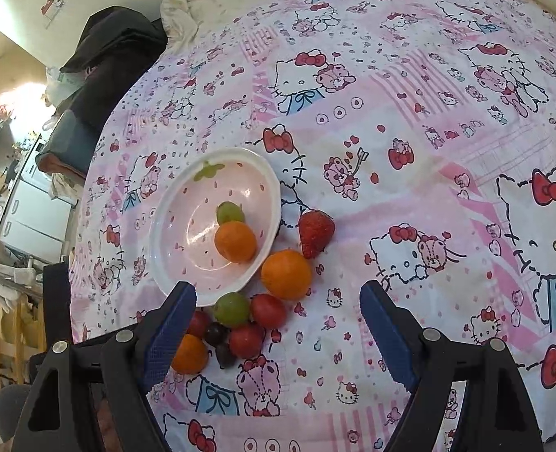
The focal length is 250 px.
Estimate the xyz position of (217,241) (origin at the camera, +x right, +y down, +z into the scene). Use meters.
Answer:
(-0.061, 0.016, 0.250)

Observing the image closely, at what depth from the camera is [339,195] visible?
23.7 centimetres

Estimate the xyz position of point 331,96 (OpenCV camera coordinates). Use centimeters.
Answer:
(6.3, -15.3, 26.6)

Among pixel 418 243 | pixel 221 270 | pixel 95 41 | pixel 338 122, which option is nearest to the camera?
pixel 418 243

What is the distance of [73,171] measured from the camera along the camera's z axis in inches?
18.54

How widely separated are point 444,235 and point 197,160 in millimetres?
305

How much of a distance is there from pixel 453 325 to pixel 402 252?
7.1 centimetres

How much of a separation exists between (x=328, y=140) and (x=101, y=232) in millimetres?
415

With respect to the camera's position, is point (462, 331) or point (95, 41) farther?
point (95, 41)

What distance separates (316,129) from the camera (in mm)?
259

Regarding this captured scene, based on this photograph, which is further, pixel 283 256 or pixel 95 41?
pixel 95 41

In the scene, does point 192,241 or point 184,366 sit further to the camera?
point 192,241

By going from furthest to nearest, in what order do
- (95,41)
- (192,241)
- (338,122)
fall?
(95,41)
(192,241)
(338,122)

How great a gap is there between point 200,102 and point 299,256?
368 mm

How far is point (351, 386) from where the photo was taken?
152 mm

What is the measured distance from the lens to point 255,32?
427 millimetres

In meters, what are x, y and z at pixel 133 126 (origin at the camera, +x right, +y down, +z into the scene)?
(-0.338, -0.229, 0.486)

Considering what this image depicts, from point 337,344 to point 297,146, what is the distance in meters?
0.203

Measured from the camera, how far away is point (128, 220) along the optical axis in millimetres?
369

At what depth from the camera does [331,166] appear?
0.247 m

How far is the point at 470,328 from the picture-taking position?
130 millimetres

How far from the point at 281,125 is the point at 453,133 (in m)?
0.190

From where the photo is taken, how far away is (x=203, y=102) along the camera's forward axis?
41.1 cm
